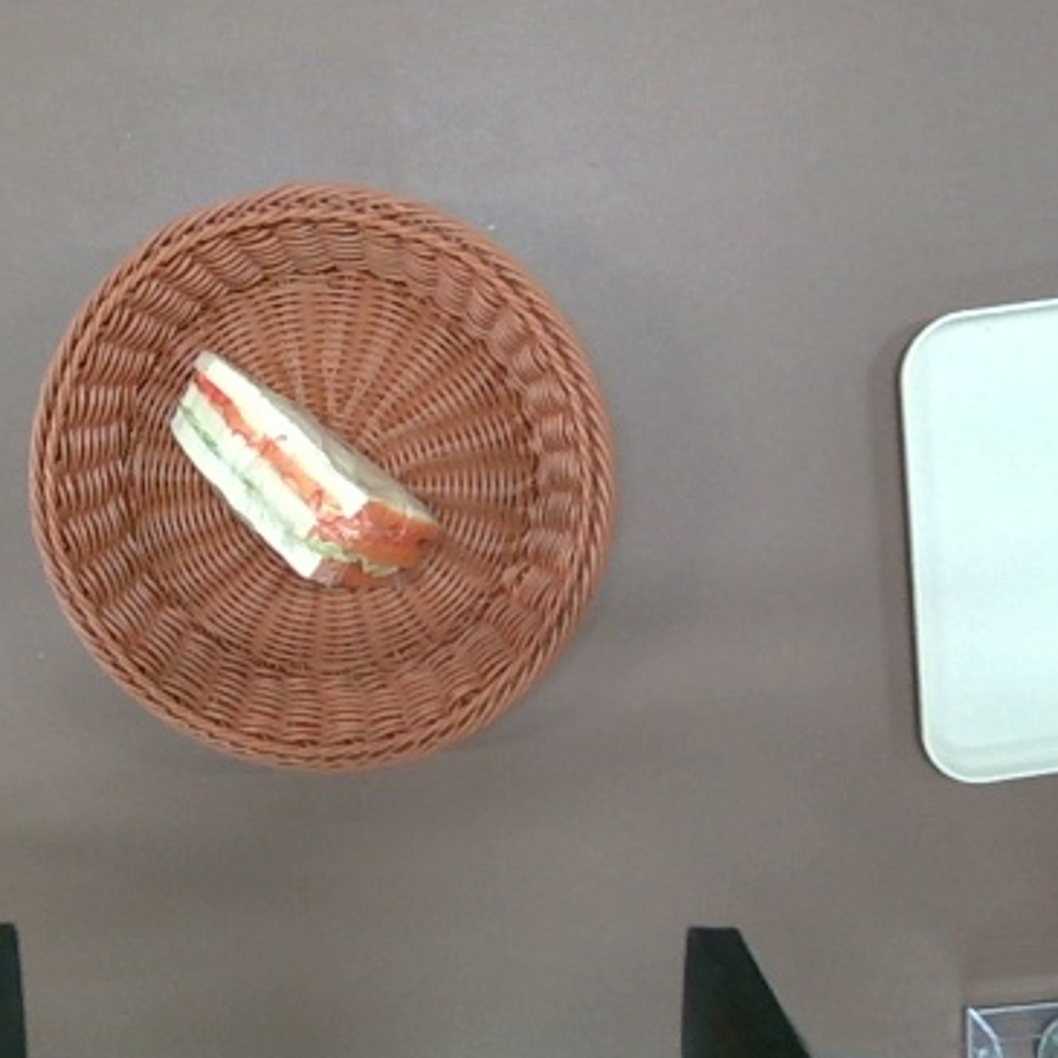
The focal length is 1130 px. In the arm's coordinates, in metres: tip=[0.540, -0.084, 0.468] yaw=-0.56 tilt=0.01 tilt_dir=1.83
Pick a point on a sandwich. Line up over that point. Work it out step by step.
Sandwich: at (302, 476)
Where the gripper would land: (426, 548)
Error right in the picture: about -0.053 m
Error up in the picture: about 0.046 m
Picture right, in the arm's axes = (cos(yaw), sin(yaw)) = (cos(-0.56), sin(-0.56)) = (0.847, -0.531)
Picture up, in the arm's axes = (-sin(yaw), cos(yaw)) = (0.531, 0.847)
Move = error right * picture right + error up * picture up = -0.053 * (0.847, -0.531) + 0.046 * (0.531, 0.847) = (-0.020, 0.067) m
New position = tip + move = (0.540, -0.084) + (-0.020, 0.067) = (0.520, -0.017) m
Length of the move = sqrt((-0.020)^2 + 0.067^2) = 0.070 m
Lined up before the move (within 0.02 m)? 0.070 >= 0.02, so no
